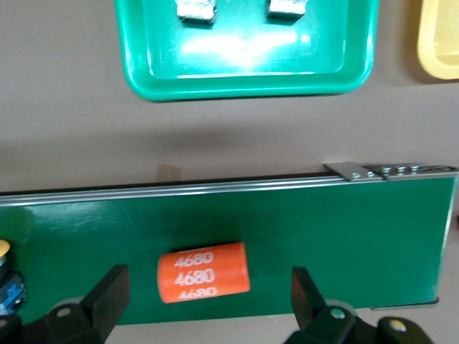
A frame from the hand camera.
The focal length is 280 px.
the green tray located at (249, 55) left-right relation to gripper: right
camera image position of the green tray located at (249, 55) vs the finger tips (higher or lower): higher
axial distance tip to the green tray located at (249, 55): 6.1 inches
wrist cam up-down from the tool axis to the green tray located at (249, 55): up: 6.7 inches
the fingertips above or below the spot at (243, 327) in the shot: above
